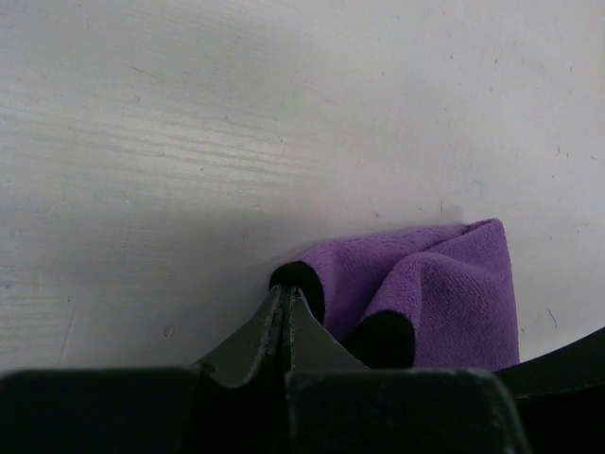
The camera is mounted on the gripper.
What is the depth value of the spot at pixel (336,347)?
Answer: 8.6 centimeters.
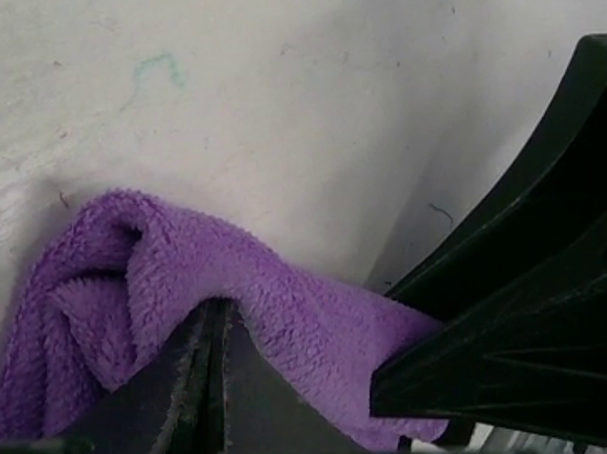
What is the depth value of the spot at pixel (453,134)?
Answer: 26.4 centimeters.
